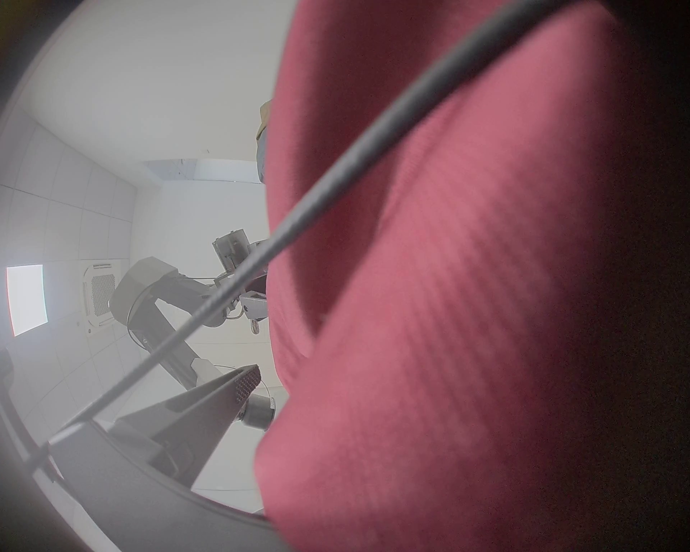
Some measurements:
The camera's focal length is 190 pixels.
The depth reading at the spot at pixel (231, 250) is 0.25 m.
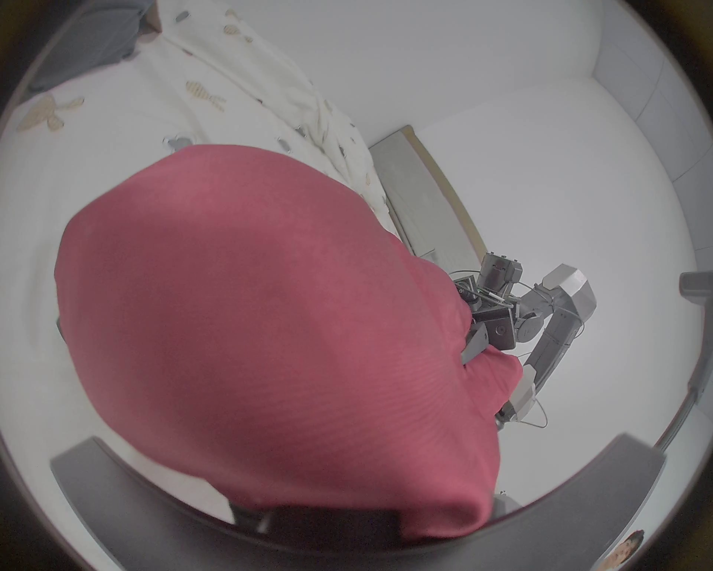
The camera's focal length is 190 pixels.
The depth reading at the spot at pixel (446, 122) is 1.07 m.
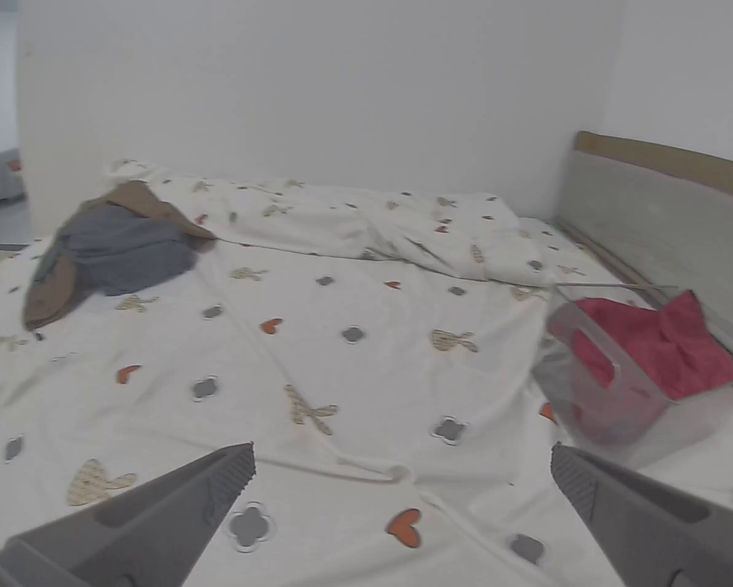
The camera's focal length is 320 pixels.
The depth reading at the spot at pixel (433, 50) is 0.99 m.
